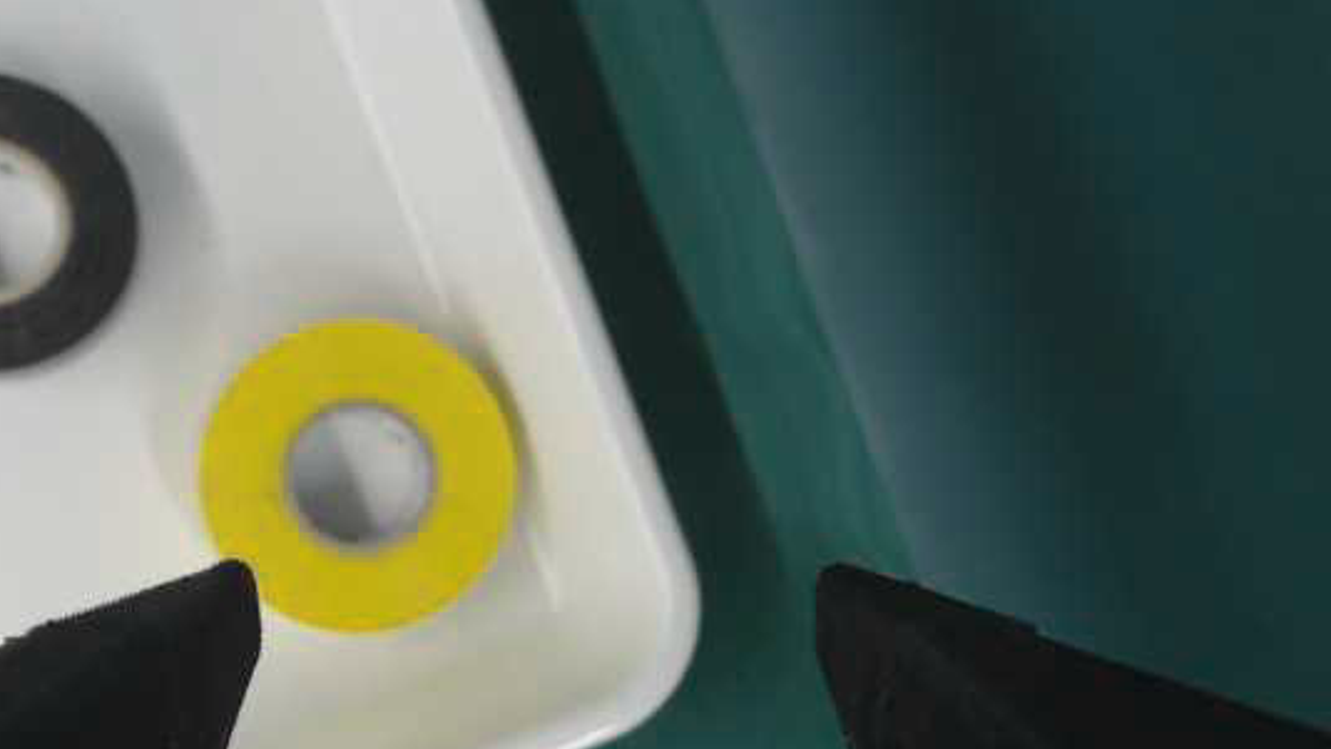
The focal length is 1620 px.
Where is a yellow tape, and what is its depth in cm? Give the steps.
Pixel: (324, 583)
Edges: (249, 365), (469, 585)
Size in the image = sqrt((469 - 249)^2 + (585 - 365)^2) = 311 px
Real size ≈ 7.2 cm
Distance from the camera = focal length * real size / size in the image = 1620 * 7.2 / 311 = 37.5 cm
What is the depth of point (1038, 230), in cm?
41.3
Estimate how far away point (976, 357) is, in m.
0.421
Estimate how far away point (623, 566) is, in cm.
38.5
